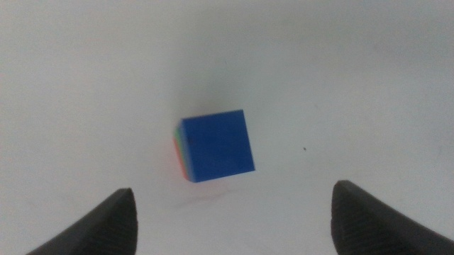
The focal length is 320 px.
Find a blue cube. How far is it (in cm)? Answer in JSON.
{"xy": [217, 144], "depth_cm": 25.9}
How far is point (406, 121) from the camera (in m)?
0.459
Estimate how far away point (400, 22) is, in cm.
49.1
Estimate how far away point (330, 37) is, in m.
0.455
